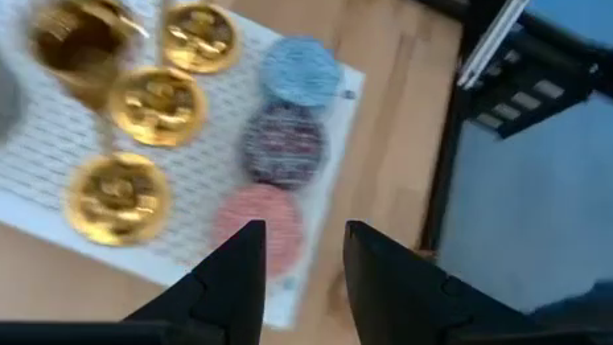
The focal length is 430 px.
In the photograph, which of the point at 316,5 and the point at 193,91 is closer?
the point at 193,91

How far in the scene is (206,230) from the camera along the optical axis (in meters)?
0.306

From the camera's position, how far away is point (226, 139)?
332mm

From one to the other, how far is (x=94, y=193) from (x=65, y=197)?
0.021m

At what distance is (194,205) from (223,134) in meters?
0.062

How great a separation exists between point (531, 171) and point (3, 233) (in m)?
1.742

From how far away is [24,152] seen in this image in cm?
27.6

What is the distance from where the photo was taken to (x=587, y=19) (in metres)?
2.151

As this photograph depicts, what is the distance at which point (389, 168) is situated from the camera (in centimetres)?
56.2

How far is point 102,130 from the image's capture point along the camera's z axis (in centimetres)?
29.9

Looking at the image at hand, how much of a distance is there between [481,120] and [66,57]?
766mm

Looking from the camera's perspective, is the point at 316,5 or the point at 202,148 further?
the point at 316,5

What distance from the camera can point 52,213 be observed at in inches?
10.73

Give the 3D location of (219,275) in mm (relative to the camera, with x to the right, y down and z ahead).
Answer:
(-15, 18, 73)

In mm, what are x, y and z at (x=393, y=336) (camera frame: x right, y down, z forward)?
(15, 29, 77)

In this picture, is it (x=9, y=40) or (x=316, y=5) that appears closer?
(x=9, y=40)

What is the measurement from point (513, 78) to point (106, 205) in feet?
2.234

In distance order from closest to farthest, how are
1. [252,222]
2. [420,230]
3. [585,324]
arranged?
[252,222] < [420,230] < [585,324]

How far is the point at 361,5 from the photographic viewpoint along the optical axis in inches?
24.62

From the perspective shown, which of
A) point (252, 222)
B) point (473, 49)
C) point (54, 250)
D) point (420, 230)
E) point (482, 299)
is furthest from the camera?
point (473, 49)

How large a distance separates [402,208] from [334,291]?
140 millimetres

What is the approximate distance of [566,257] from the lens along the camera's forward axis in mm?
1616

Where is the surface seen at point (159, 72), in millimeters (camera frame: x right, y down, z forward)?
(-114, -77, 318)
